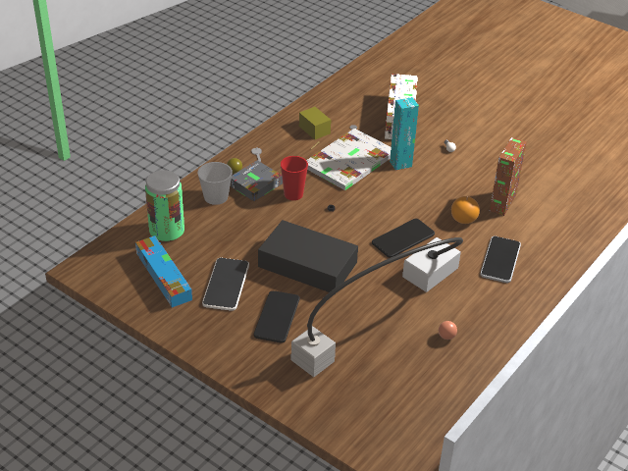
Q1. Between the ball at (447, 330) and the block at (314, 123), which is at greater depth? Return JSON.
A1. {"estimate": "block"}

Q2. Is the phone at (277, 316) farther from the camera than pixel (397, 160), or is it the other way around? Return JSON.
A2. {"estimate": "pixel (397, 160)"}

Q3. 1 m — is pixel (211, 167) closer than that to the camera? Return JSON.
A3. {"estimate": false}

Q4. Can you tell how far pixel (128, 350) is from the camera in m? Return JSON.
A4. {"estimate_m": 3.46}

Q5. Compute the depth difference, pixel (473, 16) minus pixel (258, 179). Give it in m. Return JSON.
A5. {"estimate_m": 0.69}

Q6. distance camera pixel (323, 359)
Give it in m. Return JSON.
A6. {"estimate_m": 2.15}

